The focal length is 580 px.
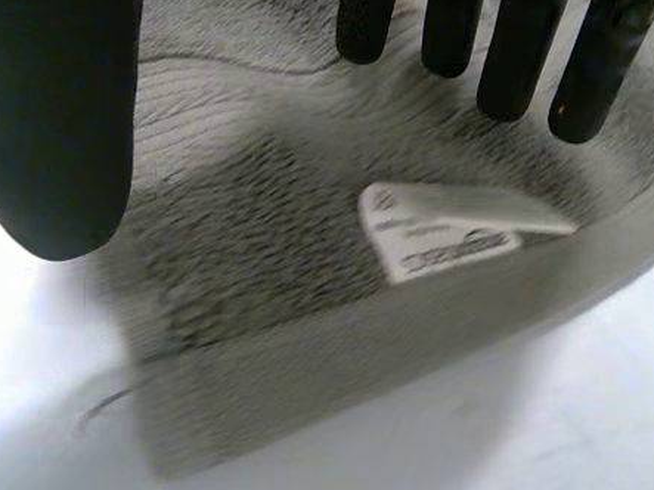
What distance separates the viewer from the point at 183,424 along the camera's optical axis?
4.09 inches

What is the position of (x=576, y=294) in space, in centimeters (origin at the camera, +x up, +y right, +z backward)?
(-1.3, 6.6, -15.2)

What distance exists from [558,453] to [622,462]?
0.016 m

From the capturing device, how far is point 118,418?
0.332 feet

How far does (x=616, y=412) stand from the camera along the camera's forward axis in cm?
13.1

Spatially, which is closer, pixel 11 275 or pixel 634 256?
pixel 11 275

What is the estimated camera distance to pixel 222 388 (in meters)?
0.110

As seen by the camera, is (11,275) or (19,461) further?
(11,275)

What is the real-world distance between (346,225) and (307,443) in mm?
50

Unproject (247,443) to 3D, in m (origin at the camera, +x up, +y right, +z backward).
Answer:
(-0.034, -0.014, -0.104)

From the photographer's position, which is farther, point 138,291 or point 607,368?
point 607,368

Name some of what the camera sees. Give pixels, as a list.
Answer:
- small white tag [451, 229]

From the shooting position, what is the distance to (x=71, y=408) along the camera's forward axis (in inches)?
3.96

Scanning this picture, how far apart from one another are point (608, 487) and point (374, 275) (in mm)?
64

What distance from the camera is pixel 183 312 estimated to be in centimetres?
11.5

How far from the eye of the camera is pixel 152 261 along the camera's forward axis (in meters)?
0.119

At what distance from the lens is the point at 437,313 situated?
0.131 meters
